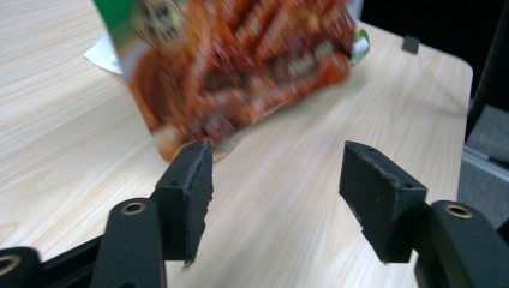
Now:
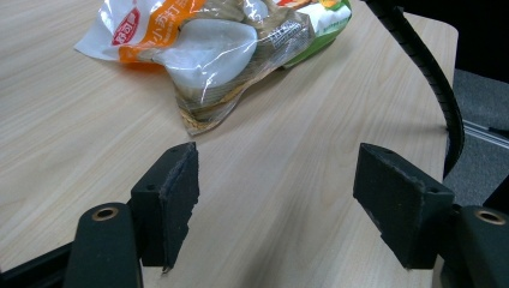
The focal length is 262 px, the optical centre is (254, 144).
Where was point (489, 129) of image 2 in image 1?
[489, 157]
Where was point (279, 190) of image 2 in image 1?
[284, 233]
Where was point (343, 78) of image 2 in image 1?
[356, 112]
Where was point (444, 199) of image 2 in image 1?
on the gripper
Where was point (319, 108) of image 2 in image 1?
[330, 144]
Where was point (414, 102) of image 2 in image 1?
[427, 145]
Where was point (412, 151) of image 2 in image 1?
hidden
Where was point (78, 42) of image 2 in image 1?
[88, 50]
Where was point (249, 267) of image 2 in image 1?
out of view
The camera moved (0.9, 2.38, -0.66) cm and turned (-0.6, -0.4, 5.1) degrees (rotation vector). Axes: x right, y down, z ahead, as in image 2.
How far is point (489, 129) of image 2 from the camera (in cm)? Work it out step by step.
In image 1: (489, 157)
Lens distortion: small
Corrected for the turn = (489, 157) rotated by (0.6, 0.4, -5.1) degrees = (492, 133)
Parallax in y = 133 - 129 = 4 px, too small to triangulate
Estimated depth ≈ 110.7 cm
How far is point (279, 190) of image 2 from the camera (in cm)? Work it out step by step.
In image 1: (284, 233)
Lens distortion: small
Corrected for the turn = (284, 233) rotated by (0.6, 0.4, -5.1) degrees = (293, 227)
Parallax in y = 227 - 190 = 37 px
Pixels from centre = 227 - 144 = 83 px
Depth = (focal length * move down - pixels from centre * move ahead) / parallax = (262 * 2.38 - 83 * (-0.66)) / 37 = (623.56 - (-54.78)) / 37 = 678.34 / 37 = 18.3 cm
